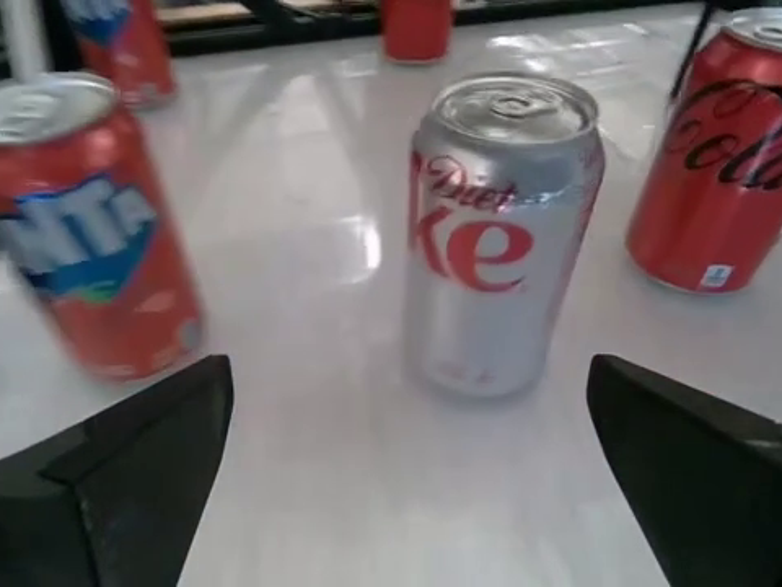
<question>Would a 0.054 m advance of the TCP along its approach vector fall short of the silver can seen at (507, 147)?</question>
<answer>yes</answer>
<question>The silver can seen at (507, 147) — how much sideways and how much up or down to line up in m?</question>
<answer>right by 0.033 m; up by 0.040 m</answer>
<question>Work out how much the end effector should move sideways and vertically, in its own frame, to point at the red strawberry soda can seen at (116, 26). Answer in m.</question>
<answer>left by 0.206 m; up by 0.104 m</answer>
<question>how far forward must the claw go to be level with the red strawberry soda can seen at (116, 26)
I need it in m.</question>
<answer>0.360 m</answer>
